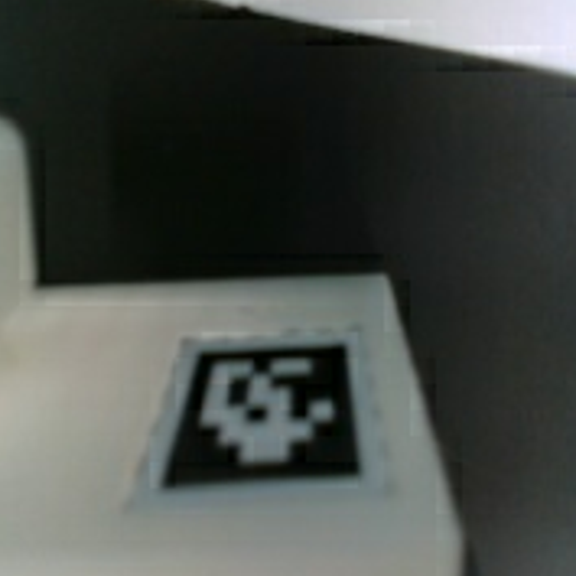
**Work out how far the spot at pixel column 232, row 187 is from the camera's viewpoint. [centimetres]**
approx. 8.5 cm

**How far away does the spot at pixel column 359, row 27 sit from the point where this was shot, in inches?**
approx. 3.1 in

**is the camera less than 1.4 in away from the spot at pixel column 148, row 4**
no

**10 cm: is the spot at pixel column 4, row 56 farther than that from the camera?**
no

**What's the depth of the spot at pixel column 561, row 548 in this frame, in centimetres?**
approx. 9.4 cm

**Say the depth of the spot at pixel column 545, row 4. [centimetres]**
approx. 7.8 cm

